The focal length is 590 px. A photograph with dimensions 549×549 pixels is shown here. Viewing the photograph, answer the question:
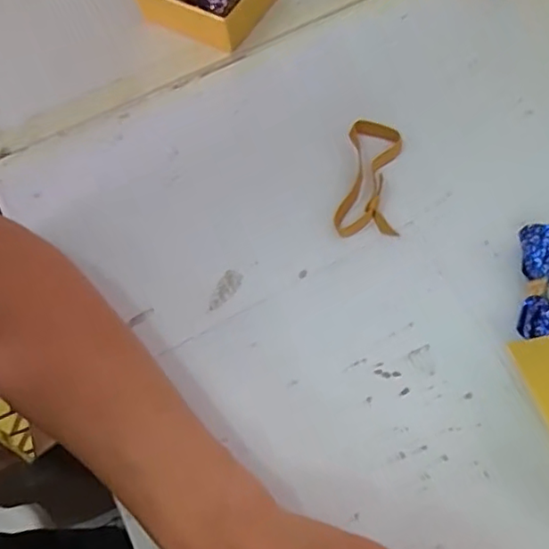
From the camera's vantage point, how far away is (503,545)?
299 mm

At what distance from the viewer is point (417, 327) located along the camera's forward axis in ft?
1.162

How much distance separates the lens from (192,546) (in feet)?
0.892

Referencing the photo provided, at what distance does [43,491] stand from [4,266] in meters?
0.512

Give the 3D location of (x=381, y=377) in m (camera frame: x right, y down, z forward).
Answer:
(0.062, 0.060, 0.342)

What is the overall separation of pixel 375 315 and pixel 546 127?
0.616 ft

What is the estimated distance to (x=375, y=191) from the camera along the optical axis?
0.386m

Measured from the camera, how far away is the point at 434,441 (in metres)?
0.324

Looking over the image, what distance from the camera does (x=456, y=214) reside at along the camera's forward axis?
1.251 ft

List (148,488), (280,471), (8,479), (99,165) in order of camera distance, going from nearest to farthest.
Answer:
(148,488) < (280,471) < (99,165) < (8,479)

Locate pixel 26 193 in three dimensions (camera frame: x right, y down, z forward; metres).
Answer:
(-0.169, -0.055, 0.414)

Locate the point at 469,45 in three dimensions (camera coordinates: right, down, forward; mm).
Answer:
(149, -175, 441)

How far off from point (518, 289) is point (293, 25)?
0.871 ft

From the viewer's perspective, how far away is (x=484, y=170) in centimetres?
39.2

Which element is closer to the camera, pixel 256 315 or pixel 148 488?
pixel 148 488

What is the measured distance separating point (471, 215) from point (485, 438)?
143 millimetres

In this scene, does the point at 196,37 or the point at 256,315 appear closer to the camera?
the point at 256,315

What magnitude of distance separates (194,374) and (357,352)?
97 millimetres

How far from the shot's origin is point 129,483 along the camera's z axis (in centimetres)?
29.4

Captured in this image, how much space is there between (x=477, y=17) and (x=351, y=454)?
1.131 feet

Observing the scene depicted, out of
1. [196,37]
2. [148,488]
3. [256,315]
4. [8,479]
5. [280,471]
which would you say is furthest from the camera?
[8,479]

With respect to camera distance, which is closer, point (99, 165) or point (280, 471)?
point (280, 471)

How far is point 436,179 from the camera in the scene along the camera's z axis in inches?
15.41
